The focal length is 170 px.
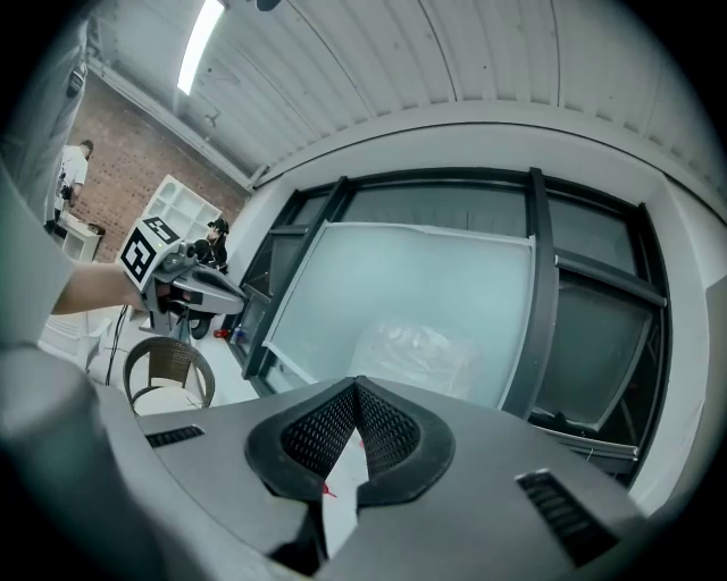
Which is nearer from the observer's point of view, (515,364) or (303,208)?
(515,364)

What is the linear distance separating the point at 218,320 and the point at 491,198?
10.123ft

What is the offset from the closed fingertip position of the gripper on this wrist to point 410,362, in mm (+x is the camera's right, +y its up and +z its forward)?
(86, -65, 159)

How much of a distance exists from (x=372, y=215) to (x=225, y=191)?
2.528 meters

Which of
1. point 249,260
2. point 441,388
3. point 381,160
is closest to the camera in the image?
point 441,388

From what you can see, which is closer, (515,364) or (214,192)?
(515,364)

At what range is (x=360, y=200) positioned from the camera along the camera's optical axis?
1601mm

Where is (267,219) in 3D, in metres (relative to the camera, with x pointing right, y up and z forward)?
(-1.198, 0.900, 1.936)

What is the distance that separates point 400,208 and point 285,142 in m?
1.771

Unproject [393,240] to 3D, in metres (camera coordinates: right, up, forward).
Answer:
(0.209, 0.342, 1.127)

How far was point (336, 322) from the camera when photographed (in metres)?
1.107

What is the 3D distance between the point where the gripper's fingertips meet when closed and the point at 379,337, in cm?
23.3

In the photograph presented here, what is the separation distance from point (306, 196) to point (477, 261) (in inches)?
86.75

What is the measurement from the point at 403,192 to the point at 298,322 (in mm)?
1409

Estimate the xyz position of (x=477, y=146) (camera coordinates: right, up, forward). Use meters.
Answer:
(0.771, 0.965, 0.828)

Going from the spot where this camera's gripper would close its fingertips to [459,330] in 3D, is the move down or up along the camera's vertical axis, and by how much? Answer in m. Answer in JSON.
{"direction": "down", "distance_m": 0.143}

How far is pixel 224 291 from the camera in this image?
8.25 inches

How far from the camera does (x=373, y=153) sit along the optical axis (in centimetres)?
125.0

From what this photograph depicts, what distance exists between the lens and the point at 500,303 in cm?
71.5

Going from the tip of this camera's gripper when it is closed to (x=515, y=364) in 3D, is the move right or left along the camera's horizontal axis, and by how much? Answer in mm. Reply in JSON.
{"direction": "right", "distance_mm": 661}

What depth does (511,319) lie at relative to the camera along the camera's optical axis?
666 millimetres

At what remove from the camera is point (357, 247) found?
4.122 ft

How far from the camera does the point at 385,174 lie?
1379mm

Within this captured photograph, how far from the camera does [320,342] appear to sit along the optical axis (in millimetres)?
1115

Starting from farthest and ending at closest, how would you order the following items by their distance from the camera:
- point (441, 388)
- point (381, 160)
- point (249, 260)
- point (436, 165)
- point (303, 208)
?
point (303, 208) → point (249, 260) → point (381, 160) → point (436, 165) → point (441, 388)

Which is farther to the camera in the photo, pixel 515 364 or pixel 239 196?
pixel 239 196

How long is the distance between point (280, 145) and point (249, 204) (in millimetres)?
1010
